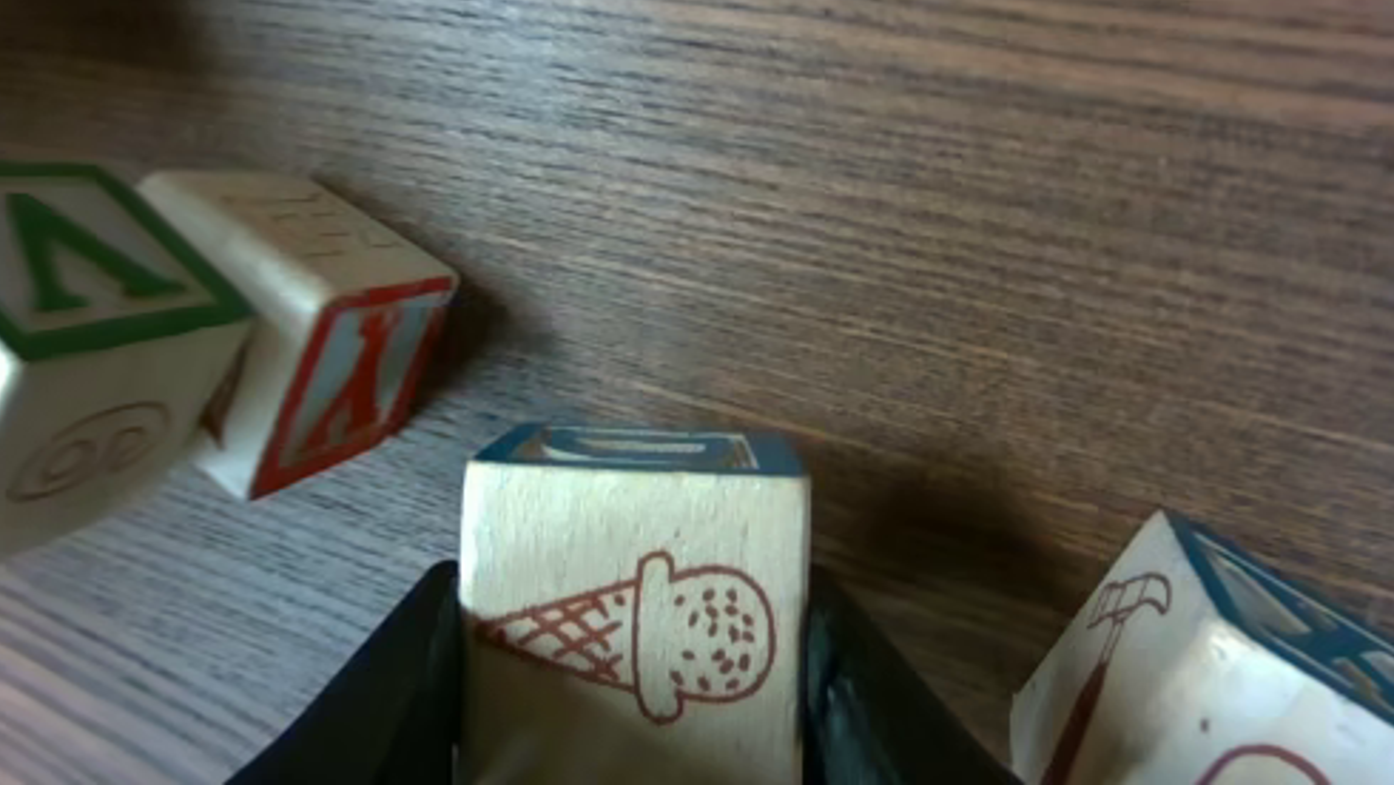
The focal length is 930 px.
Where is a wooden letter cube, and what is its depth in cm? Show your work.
Pixel: (632, 527)
Edges: (462, 604), (803, 604)
Apparent size = 803 - 462 = 341 px
Actual size ≈ 2.9 cm
Distance = focal length · actual size / apparent size = 930 · 2.9 / 341 = 7.9 cm
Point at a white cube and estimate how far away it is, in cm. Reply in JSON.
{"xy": [1, 331], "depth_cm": 7.9}
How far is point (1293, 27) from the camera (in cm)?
9.3
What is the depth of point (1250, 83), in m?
0.09
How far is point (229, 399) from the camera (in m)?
0.11
